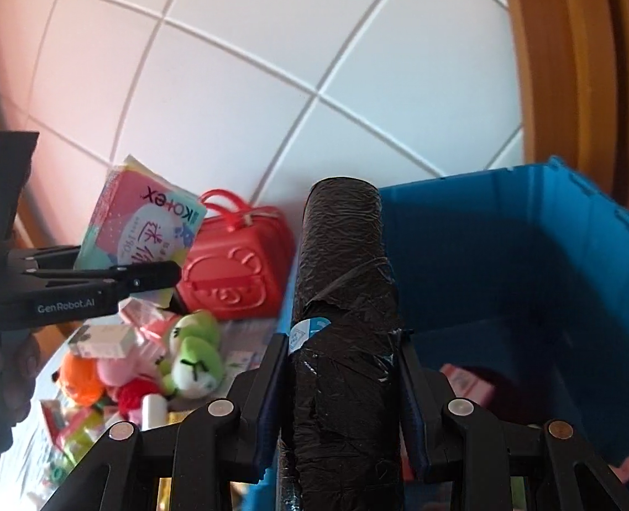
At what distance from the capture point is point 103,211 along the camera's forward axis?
0.613ft

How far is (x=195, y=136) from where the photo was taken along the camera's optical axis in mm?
751

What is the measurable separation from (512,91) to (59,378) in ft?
3.818

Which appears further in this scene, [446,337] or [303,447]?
[446,337]

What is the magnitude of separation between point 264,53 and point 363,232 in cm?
67.5

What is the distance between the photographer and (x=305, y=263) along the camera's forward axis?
0.387ft

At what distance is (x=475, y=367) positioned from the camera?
1.685 feet

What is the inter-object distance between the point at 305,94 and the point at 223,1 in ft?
0.969

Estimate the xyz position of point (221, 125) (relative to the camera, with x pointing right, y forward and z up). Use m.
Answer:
(-0.218, 0.731, 0.299)

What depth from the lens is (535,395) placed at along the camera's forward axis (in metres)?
0.423

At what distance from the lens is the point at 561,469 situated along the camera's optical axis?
0.150ft

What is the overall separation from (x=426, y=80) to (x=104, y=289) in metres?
0.700

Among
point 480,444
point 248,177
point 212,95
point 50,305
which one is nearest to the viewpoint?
point 480,444

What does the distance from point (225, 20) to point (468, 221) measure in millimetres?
645

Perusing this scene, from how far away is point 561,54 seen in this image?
44.1 cm

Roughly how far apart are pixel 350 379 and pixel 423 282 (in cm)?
51.3

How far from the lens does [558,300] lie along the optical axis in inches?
17.67

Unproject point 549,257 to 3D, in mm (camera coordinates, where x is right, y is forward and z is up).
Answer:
(389, 471, -3)

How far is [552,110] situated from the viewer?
0.508m

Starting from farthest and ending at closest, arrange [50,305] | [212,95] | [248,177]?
[248,177] > [212,95] > [50,305]

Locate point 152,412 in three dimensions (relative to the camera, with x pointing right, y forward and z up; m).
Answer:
(-0.290, 0.506, -0.274)

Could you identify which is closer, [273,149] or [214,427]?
[214,427]

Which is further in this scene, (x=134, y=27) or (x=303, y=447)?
(x=134, y=27)
